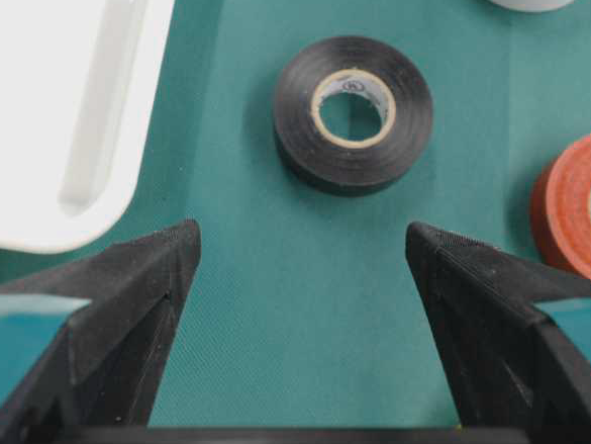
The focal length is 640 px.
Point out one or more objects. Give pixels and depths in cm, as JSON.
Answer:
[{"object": "orange roll", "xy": [582, 209], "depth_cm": 27.5}, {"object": "black roll", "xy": [352, 113], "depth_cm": 29.6}]

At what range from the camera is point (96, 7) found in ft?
0.982

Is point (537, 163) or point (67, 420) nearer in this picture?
point (67, 420)

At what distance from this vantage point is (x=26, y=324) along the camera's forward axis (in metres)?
0.096

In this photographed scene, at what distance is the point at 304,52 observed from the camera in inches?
11.13

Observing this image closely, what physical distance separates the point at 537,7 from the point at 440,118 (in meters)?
0.076

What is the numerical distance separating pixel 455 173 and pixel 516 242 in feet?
0.134

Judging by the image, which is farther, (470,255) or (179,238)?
(179,238)

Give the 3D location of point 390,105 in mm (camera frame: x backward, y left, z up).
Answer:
(-280, -41, 51)

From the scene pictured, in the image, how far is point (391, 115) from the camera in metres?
0.278

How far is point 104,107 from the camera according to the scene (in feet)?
0.944

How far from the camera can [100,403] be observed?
0.413 feet

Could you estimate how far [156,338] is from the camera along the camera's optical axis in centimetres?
13.9

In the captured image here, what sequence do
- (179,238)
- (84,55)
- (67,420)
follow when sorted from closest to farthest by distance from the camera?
(67,420), (179,238), (84,55)

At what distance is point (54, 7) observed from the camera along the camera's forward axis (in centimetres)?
29.8

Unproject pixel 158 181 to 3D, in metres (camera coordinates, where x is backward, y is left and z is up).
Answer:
(-0.281, 0.060, 0.018)

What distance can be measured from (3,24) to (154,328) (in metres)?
0.218
